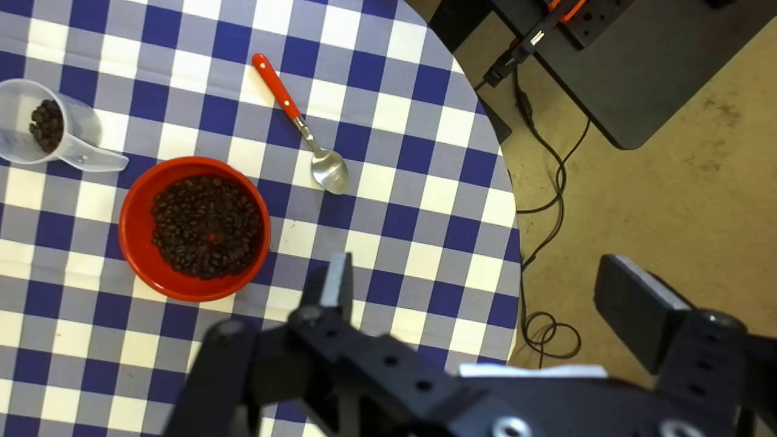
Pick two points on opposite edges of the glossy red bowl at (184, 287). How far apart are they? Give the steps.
Physical span ≈ 16.0 cm
Edge pixels: (194, 156), (194, 301)
Span in pixels = 301 − 156 = 145 px
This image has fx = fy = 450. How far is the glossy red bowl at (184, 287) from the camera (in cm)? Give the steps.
Depth = focal length × physical span / span in pixels = 450 × 16.0 / 145 = 49.7 cm
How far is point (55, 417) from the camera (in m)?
0.555
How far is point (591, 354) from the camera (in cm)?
145.9
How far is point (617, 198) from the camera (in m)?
1.401
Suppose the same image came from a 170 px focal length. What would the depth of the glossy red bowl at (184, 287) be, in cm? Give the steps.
Depth = focal length × physical span / span in pixels = 170 × 16.0 / 145 = 18.8 cm
